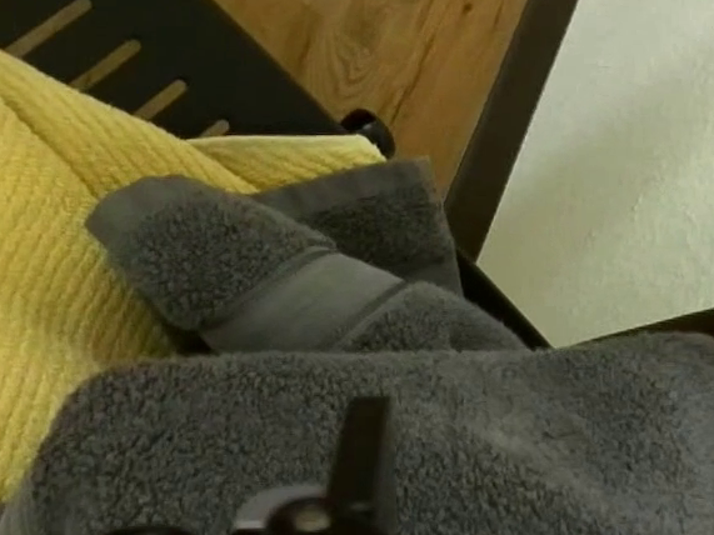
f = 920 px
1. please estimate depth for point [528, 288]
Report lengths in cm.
Looks like 88.4 cm.
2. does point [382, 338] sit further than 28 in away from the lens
No
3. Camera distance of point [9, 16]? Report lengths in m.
0.413 m or so.
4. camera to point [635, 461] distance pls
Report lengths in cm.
Roughly 29.5 cm from the viewpoint.
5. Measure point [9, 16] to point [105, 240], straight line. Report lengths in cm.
About 13.5 cm apart.
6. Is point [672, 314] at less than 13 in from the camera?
No
